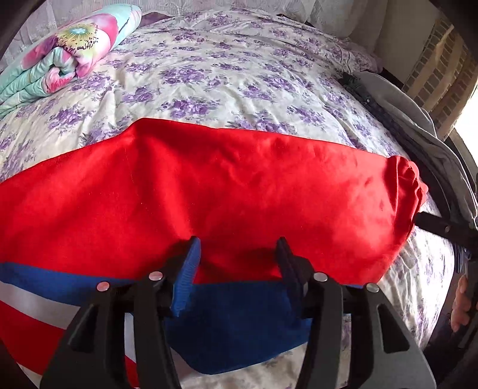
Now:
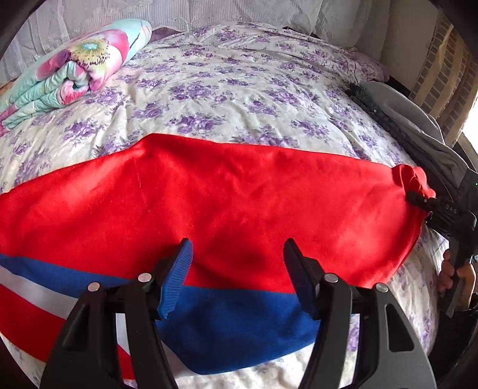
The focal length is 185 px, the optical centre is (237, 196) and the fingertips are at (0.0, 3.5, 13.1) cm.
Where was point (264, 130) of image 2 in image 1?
[260, 115]
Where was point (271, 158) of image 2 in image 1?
[268, 145]
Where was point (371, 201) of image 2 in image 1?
[368, 192]
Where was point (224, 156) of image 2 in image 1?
[220, 142]
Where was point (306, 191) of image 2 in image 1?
[304, 180]
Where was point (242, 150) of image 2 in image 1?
[238, 136]
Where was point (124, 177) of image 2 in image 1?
[114, 167]
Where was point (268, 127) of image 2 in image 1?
[264, 112]
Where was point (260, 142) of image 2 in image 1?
[257, 127]
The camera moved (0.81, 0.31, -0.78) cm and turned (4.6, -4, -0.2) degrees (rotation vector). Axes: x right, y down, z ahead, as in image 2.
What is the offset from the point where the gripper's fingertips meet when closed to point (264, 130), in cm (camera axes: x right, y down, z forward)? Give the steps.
Match in image 1: (260, 115)
Lens distortion: small
Without the rotation = (260, 115) rotated by (-4.6, 4, 0.2) degrees = (273, 131)
Disparity in x = 273 - 264 = 9 px, too small to triangulate
Depth by eye ≈ 21.6 cm
Right of the camera ≈ 3.3 cm
Down from the camera ≈ -8.2 cm
Offset = (right, down, depth) - fingertips = (3.3, -8.2, 21.6) - (0.0, 3.5, 13.1) = (3.3, -11.7, 8.5) cm
Is that point where the fingertips would close? no
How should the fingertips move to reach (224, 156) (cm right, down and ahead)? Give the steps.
Match in image 1: (220, 142)
Lens distortion: small
Without the rotation = (220, 142) rotated by (-4.6, 4, 0.2) degrees = (233, 158)
Disparity in x = 233 - 224 = 9 px, too small to triangulate
Depth by eye ≈ 16.3 cm
Right of the camera = (x - centre x) × depth / focal length = (224 - 237) × 16.3 / 185 = -1.1 cm
Down from the camera = (y - centre y) × depth / focal length = (156 - 196) × 16.3 / 185 = -3.5 cm
Offset = (right, down, depth) - fingertips = (-1.1, -3.5, 16.3) - (0.0, 3.5, 13.1) = (-1.1, -7.0, 3.2) cm
Is that point where the fingertips would close? no
